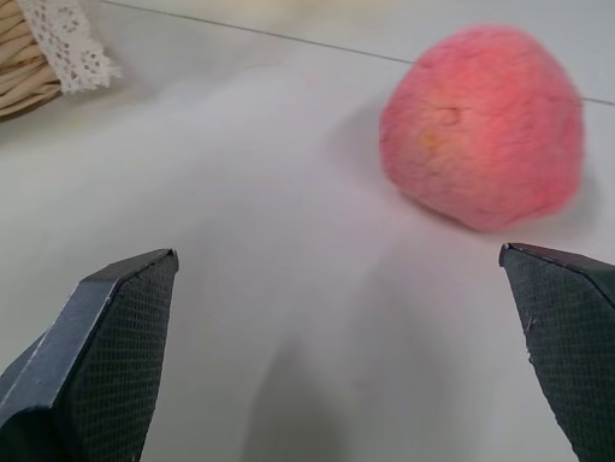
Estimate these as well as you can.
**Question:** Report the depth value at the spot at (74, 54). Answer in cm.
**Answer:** 22.1

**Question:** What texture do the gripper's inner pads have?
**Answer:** A fine grid texture

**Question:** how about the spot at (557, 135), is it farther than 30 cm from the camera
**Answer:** no

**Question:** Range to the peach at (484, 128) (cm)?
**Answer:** 13.9

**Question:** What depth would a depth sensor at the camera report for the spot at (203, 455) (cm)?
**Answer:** 10.8

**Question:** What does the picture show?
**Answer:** A pink, peach-like object sits on a white surface beyond two dark gripper fingers, with part of a lace-trimmed wicker basket at the upper left.

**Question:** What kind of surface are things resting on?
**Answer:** A smooth white surface

